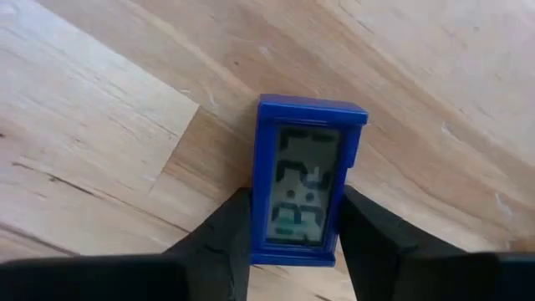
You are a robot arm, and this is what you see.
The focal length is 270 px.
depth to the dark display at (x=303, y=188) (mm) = 95
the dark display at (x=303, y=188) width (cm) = 2.1
